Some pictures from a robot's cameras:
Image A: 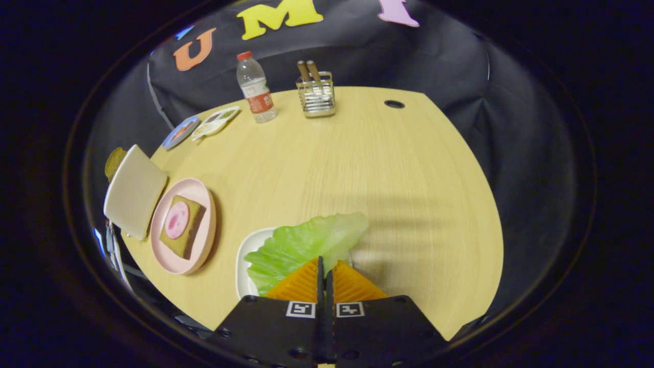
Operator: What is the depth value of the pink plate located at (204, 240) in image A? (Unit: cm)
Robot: 16.9
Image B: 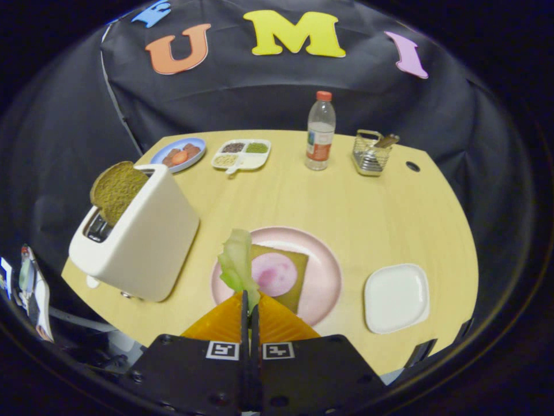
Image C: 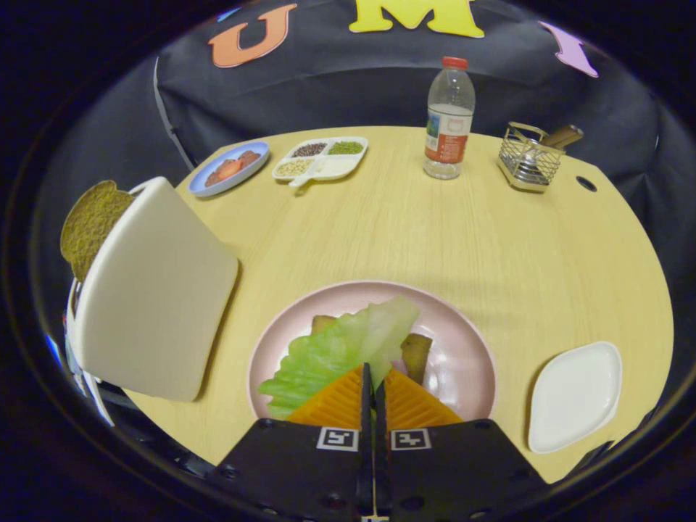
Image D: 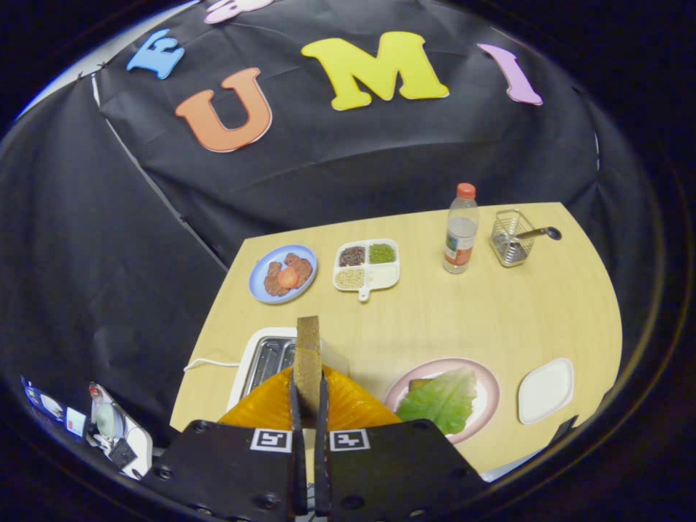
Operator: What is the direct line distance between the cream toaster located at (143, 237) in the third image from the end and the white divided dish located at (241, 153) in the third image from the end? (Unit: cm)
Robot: 38.9
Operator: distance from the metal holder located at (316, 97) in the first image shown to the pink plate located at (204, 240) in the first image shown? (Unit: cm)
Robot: 36.9
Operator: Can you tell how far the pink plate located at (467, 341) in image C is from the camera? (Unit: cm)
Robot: 16.5
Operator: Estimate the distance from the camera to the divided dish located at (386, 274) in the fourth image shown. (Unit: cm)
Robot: 53.7
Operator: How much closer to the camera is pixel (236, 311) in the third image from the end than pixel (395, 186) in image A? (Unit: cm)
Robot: 13.3
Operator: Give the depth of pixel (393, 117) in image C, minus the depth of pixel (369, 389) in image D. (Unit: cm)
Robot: 17.2
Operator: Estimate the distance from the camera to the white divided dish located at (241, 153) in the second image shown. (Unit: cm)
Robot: 51.1
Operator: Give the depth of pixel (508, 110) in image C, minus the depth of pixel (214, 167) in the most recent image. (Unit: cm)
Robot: -24.0
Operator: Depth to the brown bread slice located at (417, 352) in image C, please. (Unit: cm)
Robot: 16.8
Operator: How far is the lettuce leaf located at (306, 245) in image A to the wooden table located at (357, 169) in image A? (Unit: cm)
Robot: 15.8
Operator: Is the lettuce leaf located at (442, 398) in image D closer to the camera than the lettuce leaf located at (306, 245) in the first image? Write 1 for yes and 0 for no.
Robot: 0
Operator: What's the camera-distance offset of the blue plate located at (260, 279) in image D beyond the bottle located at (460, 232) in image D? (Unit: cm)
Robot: 20.3
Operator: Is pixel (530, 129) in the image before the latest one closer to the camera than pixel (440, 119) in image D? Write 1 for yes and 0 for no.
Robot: 1
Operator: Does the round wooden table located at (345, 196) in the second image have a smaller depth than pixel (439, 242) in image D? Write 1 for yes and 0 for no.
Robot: 1
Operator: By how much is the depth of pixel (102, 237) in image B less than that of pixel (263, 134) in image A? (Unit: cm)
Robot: 16.1
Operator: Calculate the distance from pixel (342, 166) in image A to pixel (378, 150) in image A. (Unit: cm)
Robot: 7.6
